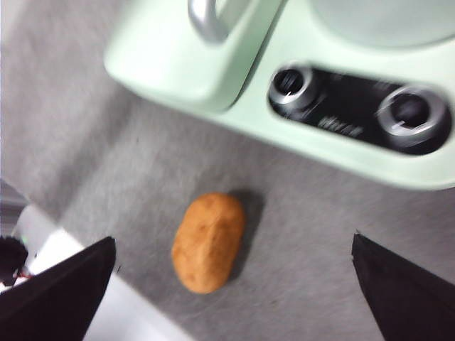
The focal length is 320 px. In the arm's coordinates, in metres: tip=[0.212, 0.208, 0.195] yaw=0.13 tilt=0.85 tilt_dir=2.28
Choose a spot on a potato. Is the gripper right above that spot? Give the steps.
Potato: pixel (209, 234)
Where the gripper would land: (343, 261)
Gap right in the image ≈ -0.096 m
Gap up in the image ≈ 0.022 m
Image right, in the arm's axes = (cos(yaw), sin(yaw)) = (cos(0.13), sin(0.13)) = (0.992, 0.130)
Image up, in the arm's axes = (-sin(yaw), cos(yaw)) = (-0.130, 0.992)
Move = gap right · image right + gap up · image up = -0.096 · (0.992, 0.130) + 0.022 · (-0.130, 0.992) = (-0.098, 0.009) m
New position = tip + move = (0.212, 0.208) + (-0.098, 0.009) = (0.114, 0.217) m
Distance to move = √((-0.098)² + 0.009²) = 0.098 m
Lined up (within 0.02 m)? 0.098 ≥ 0.02, so no
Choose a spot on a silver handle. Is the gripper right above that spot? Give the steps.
Silver handle: pixel (210, 28)
Where the gripper would land: (343, 261)
Gap right in the image ≈ -0.057 m
Gap up in the image ≈ 0.171 m
Image right, in the arm's axes = (cos(yaw), sin(yaw)) = (cos(0.13), sin(0.13)) = (0.992, 0.130)
Image up, in the arm's axes = (-sin(yaw), cos(yaw)) = (-0.130, 0.992)
Move = gap right · image right + gap up · image up = -0.057 · (0.992, 0.130) + 0.171 · (-0.130, 0.992) = (-0.079, 0.162) m
New position = tip + move = (0.212, 0.208) + (-0.079, 0.162) = (0.133, 0.370) m
Distance to move = √((-0.079)² + 0.162²) = 0.180 m
Lined up (within 0.02 m)? 0.180 ≥ 0.02, so no
